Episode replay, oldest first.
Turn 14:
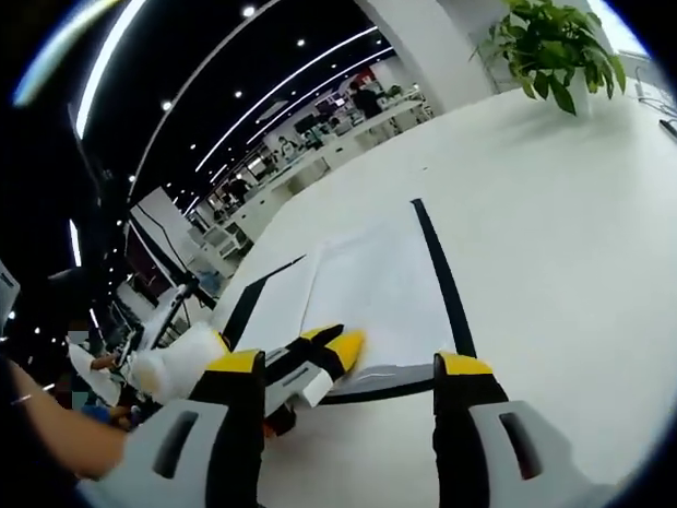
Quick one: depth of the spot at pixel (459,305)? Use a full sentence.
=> Seen from the camera, the spot at pixel (459,305) lies at a depth of 193 mm.
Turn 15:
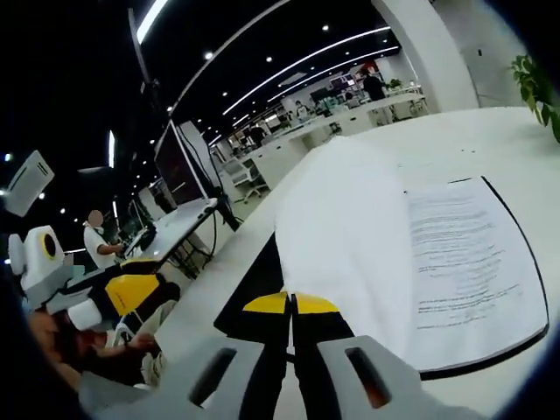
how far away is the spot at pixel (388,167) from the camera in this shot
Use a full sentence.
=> From the viewpoint of this photo, the spot at pixel (388,167) is 425 mm away.
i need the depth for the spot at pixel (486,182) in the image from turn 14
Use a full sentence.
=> From the lens, the spot at pixel (486,182) in the image from turn 14 is about 300 mm away.
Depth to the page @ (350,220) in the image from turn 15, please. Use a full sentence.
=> The depth of the page @ (350,220) in the image from turn 15 is 328 mm.
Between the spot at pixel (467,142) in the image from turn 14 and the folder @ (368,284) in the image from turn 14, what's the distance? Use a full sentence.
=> The distance separating the spot at pixel (467,142) in the image from turn 14 and the folder @ (368,284) in the image from turn 14 is roughly 453 mm.
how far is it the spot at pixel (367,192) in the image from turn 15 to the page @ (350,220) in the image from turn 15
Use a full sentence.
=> distance from the spot at pixel (367,192) in the image from turn 15 to the page @ (350,220) in the image from turn 15 is roughly 99 mm
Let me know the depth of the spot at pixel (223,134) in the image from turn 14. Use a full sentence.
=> Looking through the camera, the spot at pixel (223,134) in the image from turn 14 is about 4582 mm away.
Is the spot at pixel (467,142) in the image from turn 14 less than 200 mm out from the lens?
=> no
